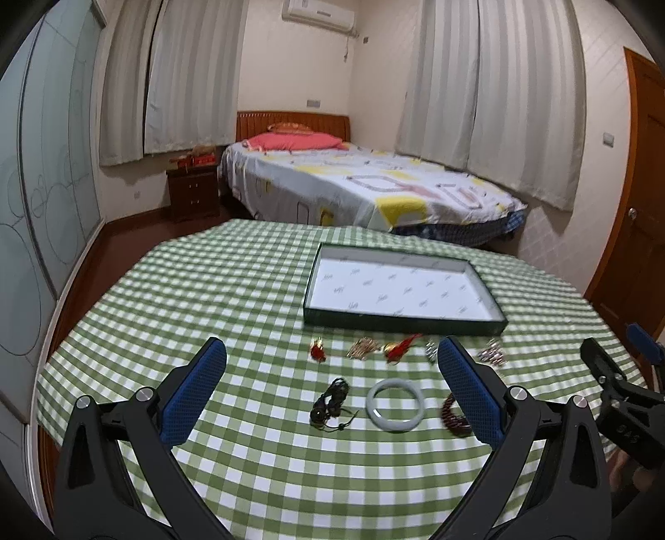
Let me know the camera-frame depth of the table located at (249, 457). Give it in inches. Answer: Depth: 7.6 in.
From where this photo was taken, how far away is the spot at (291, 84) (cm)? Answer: Roughly 226.7 cm.
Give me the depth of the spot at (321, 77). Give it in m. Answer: Approximately 2.389 m.
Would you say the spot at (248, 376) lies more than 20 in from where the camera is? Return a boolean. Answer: False
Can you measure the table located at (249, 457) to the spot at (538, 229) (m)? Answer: Roughly 2.040 m in a straight line.
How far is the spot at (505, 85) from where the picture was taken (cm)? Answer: The depth is 118.0 cm.
